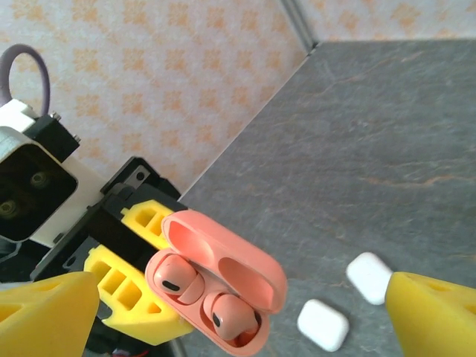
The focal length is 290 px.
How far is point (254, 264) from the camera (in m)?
0.105
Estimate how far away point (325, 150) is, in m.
0.535
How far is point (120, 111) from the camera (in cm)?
66.5
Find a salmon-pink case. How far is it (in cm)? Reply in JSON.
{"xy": [233, 267], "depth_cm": 11.4}
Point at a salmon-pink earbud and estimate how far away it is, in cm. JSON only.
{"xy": [233, 317], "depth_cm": 11.0}
